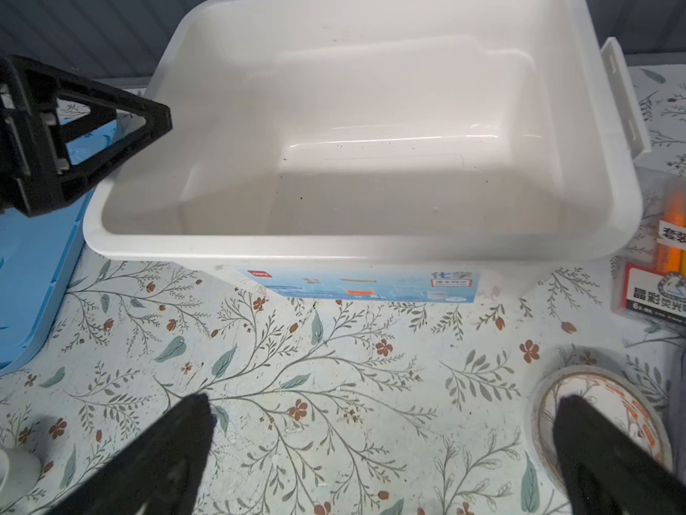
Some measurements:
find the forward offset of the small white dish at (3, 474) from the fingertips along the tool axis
~12.5 centimetres
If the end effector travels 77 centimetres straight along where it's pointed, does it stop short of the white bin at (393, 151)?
no
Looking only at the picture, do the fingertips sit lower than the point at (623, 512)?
no
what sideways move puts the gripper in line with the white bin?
1.6 centimetres to the right
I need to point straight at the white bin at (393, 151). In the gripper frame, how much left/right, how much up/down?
1.6 centimetres to the right / 4.1 centimetres down
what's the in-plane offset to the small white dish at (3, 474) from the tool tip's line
33.7 centimetres to the left / 25.2 centimetres down
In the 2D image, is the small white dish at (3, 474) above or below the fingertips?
below
